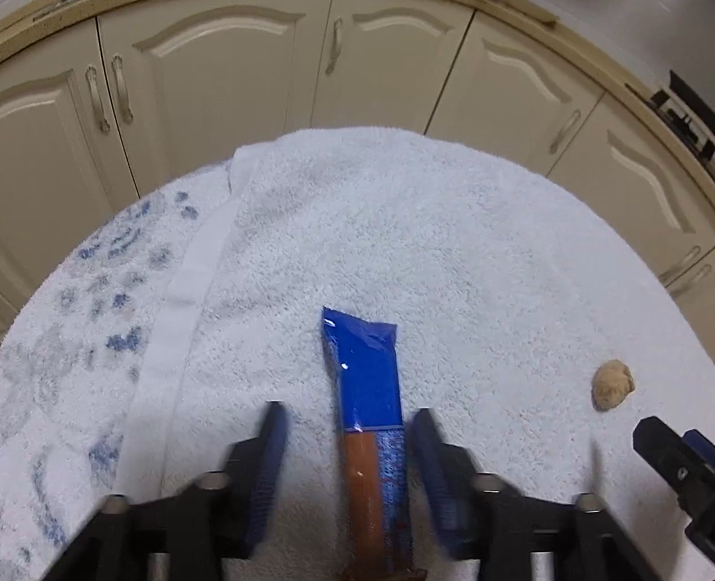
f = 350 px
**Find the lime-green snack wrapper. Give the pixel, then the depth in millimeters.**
I'd need a view that shows the lime-green snack wrapper, and this one doesn't.

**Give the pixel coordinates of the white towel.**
(458, 250)

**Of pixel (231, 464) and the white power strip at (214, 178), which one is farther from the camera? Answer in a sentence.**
I don't see the white power strip anywhere in the frame.

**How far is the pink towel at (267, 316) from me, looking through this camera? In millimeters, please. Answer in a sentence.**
The camera can't see the pink towel from here.

